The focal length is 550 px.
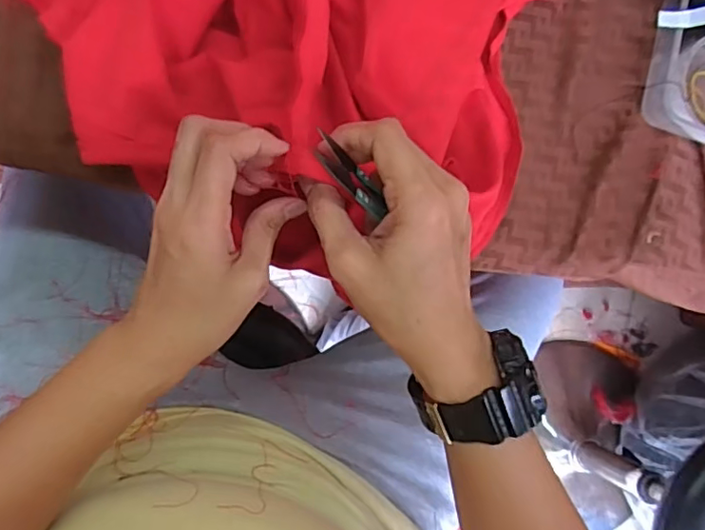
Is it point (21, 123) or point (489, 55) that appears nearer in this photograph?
point (21, 123)

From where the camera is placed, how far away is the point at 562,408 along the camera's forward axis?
1.11 metres

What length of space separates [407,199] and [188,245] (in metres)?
0.11

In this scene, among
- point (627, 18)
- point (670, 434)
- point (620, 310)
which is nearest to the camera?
point (627, 18)

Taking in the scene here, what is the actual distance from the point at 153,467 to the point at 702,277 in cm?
44.4

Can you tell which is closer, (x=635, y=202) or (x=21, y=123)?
(x=21, y=123)

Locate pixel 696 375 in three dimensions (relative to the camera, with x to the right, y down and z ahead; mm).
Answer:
(584, 187, 1051)

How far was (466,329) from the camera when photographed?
0.30m

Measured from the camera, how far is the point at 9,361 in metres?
0.43

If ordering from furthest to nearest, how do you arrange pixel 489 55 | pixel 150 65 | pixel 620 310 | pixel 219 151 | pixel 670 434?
1. pixel 620 310
2. pixel 670 434
3. pixel 489 55
4. pixel 150 65
5. pixel 219 151

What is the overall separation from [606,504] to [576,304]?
384 millimetres

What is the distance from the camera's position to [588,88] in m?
0.45

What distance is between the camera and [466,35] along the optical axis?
361mm

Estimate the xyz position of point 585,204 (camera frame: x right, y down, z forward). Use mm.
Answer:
(173, -47, 444)

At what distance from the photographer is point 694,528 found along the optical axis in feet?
2.25

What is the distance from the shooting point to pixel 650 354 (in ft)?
3.85

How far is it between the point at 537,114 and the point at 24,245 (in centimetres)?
44.4

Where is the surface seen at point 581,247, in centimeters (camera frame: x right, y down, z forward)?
(17.0, -1.4, 44.8)

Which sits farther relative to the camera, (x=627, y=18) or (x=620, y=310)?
(x=620, y=310)

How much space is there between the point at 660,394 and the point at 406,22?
96.1cm

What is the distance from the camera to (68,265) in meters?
0.46

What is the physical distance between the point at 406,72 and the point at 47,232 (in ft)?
1.09

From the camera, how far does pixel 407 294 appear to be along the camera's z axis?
0.926 ft
